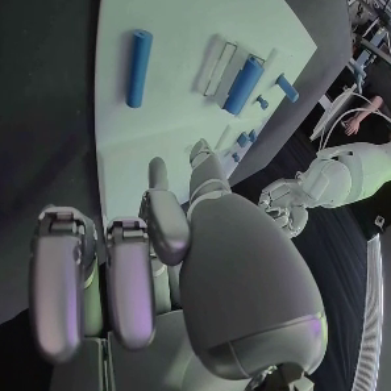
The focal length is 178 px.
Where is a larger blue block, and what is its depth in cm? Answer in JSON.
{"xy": [244, 86], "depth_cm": 18.2}
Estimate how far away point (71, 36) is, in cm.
7.6
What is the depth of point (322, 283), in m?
1.352
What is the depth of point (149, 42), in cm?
9.8
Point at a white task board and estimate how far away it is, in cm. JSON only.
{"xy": [191, 8], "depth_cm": 10.7}
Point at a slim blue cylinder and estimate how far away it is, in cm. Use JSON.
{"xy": [138, 68], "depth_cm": 10.8}
